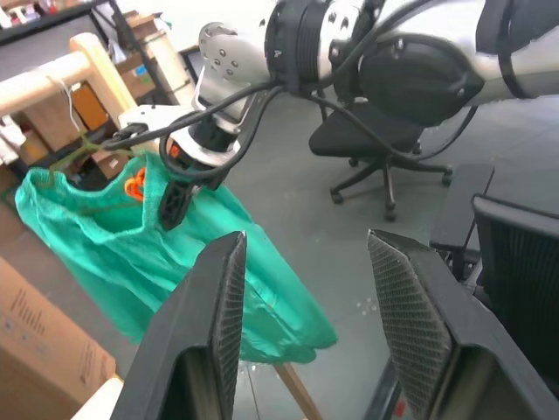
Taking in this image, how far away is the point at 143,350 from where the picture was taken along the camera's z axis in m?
0.06

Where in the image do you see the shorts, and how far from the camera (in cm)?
(131,254), 34.0 cm

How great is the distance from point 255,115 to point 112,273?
218mm

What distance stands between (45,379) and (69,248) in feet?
3.09

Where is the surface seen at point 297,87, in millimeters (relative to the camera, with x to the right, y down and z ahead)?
(14, -97, 264)

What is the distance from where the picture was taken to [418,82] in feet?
0.78

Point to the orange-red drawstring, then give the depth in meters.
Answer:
(134,183), 0.349 meters

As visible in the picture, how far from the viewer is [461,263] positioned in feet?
2.08

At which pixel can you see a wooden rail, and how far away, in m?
(52, 79), 0.348 m

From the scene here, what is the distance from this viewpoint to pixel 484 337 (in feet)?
0.20

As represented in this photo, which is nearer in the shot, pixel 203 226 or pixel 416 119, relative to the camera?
pixel 416 119

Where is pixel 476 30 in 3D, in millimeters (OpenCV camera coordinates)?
(123, -114, 212)

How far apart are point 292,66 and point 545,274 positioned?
0.38 meters

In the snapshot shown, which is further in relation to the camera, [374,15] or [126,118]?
[126,118]

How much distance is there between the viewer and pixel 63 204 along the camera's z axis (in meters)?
0.35

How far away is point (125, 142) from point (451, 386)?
305 mm

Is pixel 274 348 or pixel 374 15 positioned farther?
pixel 274 348

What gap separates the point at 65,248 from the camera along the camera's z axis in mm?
332

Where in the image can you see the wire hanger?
(74, 156)

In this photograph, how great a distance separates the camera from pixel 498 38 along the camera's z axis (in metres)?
0.21

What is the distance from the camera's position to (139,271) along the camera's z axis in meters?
0.36
